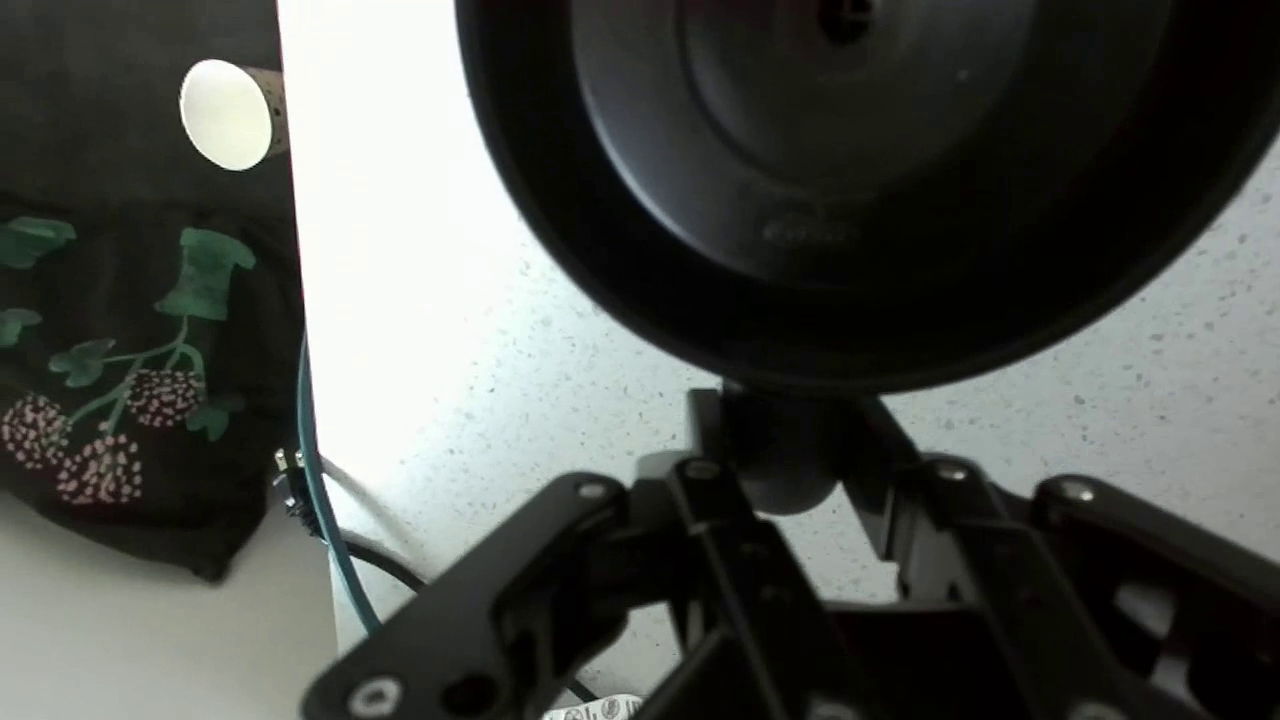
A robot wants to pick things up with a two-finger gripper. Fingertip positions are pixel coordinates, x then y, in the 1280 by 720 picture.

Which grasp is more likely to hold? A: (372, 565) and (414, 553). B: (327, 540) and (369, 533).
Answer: B

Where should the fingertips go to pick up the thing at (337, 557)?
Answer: [[308, 535], [405, 564]]

